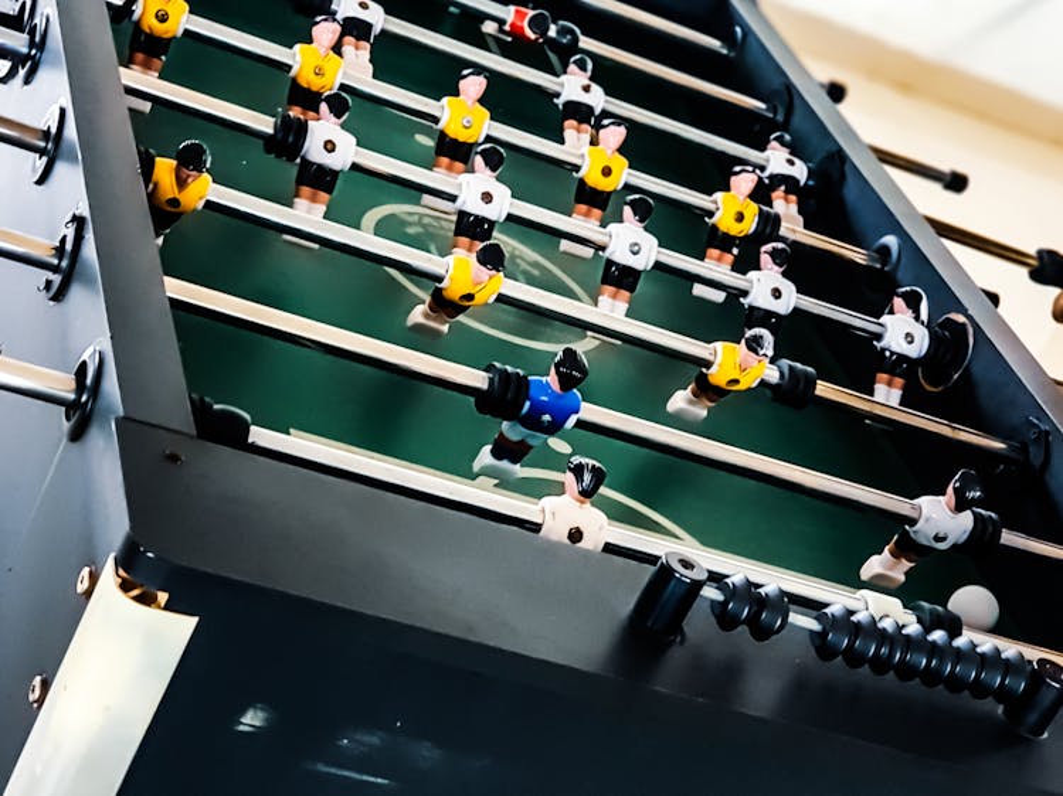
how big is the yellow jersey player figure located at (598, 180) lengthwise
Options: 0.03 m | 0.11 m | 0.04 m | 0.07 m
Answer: 0.11 m
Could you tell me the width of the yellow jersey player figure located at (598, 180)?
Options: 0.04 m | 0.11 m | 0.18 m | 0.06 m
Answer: 0.04 m
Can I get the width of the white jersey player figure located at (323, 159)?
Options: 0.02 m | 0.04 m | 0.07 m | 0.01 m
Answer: 0.04 m
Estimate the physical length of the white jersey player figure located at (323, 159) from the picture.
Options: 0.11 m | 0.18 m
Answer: 0.11 m
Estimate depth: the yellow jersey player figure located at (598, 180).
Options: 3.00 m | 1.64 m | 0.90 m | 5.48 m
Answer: 1.64 m
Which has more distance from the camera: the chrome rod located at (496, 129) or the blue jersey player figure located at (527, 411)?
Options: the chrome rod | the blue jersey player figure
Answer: the chrome rod
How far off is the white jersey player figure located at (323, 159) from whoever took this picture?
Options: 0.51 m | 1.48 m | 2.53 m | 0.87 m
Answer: 1.48 m
